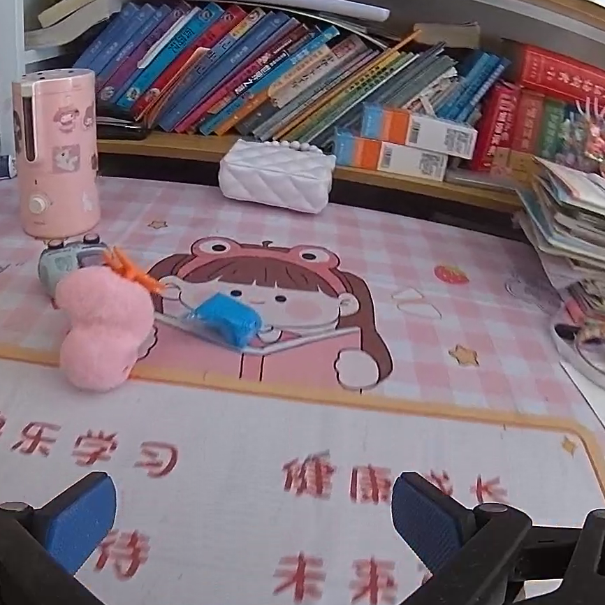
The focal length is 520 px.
I need the length of the white quilted pouch seen at [275, 173]. (Unit: cm) Digits only.
12.3
Along whichever side is longest, how long is the pink plush toy? (Unit: cm) Digits only.
7.6
Pick the farther one: the pink plush toy or the box seen at [399, 126].
box
Can you estimate how wide the pink plush toy actually is? (Unit: cm) Digits only.
5.3
